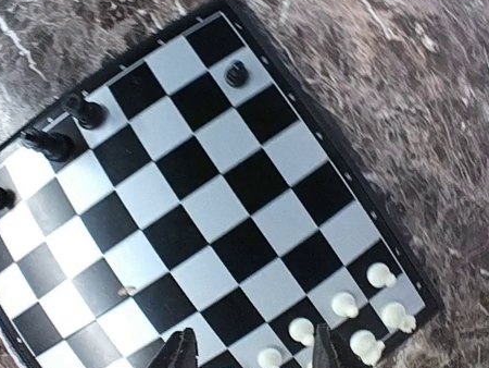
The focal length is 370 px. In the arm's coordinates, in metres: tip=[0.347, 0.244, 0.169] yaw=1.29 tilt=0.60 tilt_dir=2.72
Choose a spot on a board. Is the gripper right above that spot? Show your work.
Board: at (216, 198)
Where the gripper would land: (235, 272)
Offset right in the picture ≈ -0.012 m
Offset up in the picture ≈ 0.046 m
Picture right, in the arm's axes = (cos(yaw), sin(yaw)) = (cos(1.29), sin(1.29)) = (0.277, 0.961)
Picture up, in the arm's axes = (-sin(yaw), cos(yaw)) = (-0.961, 0.277)
Move = offset right × picture right + offset up × picture up = -0.012 × (0.277, 0.961) + 0.046 × (-0.961, 0.277) = (-0.048, 0.001) m
New position = tip + move = (0.347, 0.244) + (-0.048, 0.001) = (0.299, 0.245) m
Distance to move = √((-0.048)² + 0.001²) = 0.048 m
Lined up (within 0.02 m)? 0.048 ≥ 0.02, so no
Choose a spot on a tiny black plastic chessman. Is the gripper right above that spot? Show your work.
Tiny black plastic chessman: at (54, 146)
Where the gripper would land: (235, 272)
Offset right in the picture ≈ -0.117 m
Offset up in the picture ≈ 0.077 m
Picture right, in the arm's axes = (cos(yaw), sin(yaw)) = (cos(1.29), sin(1.29)) = (0.277, 0.961)
Picture up, in the arm's axes = (-sin(yaw), cos(yaw)) = (-0.961, 0.277)
Move = offset right × picture right + offset up × picture up = -0.117 × (0.277, 0.961) + 0.077 × (-0.961, 0.277) = (-0.106, -0.091) m
New position = tip + move = (0.347, 0.244) + (-0.106, -0.091) = (0.241, 0.153) m
Distance to move = √((-0.106)² + (-0.091)²) = 0.140 m
Lined up (within 0.02 m)? 0.140 ≥ 0.02, so no
